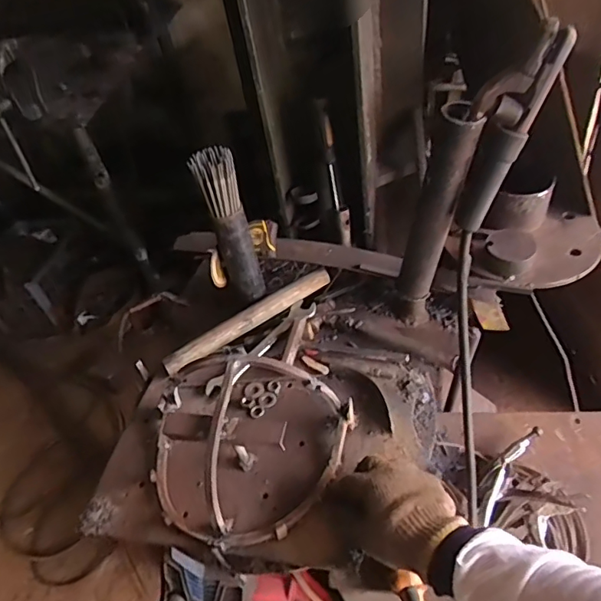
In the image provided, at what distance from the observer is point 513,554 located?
0.442 m

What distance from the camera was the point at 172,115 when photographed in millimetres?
2065

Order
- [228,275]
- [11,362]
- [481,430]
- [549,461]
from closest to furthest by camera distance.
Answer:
1. [228,275]
2. [549,461]
3. [481,430]
4. [11,362]

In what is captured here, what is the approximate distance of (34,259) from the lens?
1886mm

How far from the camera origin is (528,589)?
15.90 inches

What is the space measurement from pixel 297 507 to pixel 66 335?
1523 millimetres

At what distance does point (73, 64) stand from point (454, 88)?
116.2 centimetres

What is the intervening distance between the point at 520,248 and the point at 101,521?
26.84 inches

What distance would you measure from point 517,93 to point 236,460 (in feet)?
1.758

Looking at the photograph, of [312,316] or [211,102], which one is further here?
[211,102]

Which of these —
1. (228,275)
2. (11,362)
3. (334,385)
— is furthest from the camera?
(11,362)

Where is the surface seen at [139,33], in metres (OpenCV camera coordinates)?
(-0.463, -0.771, 1.478)

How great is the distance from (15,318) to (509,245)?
1.705 meters

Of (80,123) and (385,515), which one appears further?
(80,123)

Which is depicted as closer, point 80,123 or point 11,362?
point 80,123

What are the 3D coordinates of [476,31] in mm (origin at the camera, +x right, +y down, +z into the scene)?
(380, -581, 1107)

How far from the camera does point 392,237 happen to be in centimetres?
105.8

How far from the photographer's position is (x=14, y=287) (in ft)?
5.973

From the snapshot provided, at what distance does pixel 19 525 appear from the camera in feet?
4.856

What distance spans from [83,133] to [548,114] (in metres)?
1.058

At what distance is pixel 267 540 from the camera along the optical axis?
0.582 meters

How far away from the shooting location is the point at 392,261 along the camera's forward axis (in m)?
0.836

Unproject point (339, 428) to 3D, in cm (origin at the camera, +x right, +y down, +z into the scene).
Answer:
(4.9, 16.2, 65.3)
